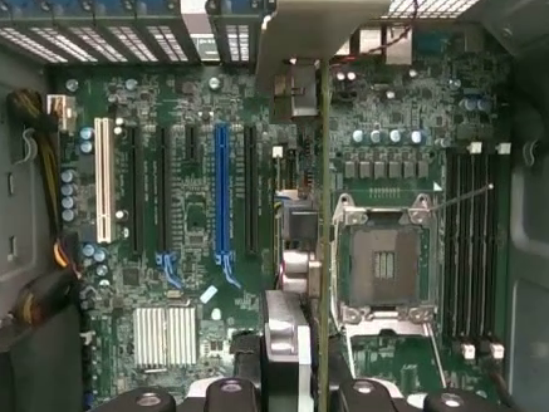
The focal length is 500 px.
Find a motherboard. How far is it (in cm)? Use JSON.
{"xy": [185, 175], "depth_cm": 34.8}
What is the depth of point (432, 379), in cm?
35.8
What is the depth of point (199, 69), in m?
0.34
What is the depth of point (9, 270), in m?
0.29
